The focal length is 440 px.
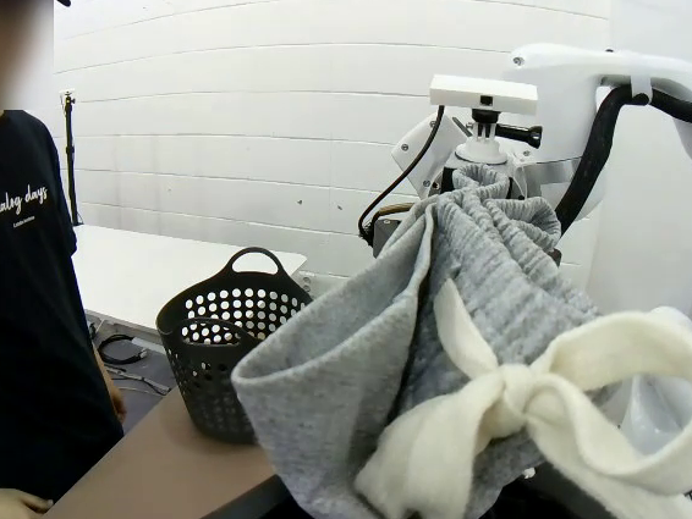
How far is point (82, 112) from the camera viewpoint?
204.0 centimetres

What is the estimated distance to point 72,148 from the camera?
160.0 centimetres

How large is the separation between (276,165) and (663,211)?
161.7 centimetres

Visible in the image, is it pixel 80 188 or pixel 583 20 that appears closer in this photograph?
pixel 583 20

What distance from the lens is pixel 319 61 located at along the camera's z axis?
1682 millimetres

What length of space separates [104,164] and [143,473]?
2018mm

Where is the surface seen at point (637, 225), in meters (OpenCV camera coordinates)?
(1.146, -0.131, 1.474)

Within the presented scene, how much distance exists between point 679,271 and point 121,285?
204.8 centimetres

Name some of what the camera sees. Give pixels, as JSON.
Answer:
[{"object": "training pants", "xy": [471, 358]}]

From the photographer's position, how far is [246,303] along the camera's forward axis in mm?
759

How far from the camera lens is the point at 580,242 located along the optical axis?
158.5 centimetres

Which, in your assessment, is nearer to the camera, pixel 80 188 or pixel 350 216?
pixel 350 216

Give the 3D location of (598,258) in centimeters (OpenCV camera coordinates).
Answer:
(101.0, -0.2, 157.3)

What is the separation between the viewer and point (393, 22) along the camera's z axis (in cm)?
156.7

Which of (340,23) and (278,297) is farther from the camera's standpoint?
(340,23)

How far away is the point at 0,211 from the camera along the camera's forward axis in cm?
43.3

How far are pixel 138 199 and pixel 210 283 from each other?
65.17 inches

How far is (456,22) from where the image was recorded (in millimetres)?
1506
